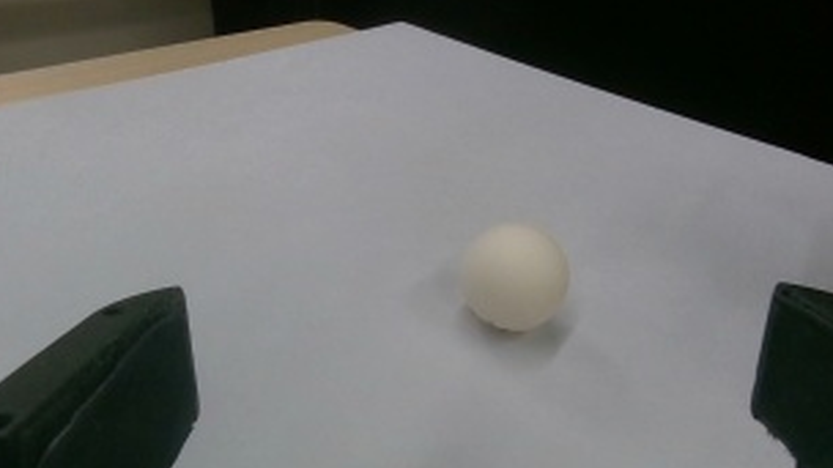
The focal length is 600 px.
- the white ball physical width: 4 centimeters
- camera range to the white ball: 20 centimeters
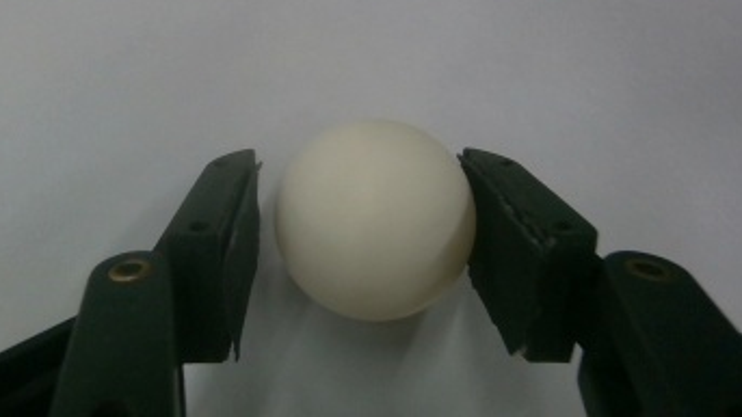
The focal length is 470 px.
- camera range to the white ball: 7 centimeters
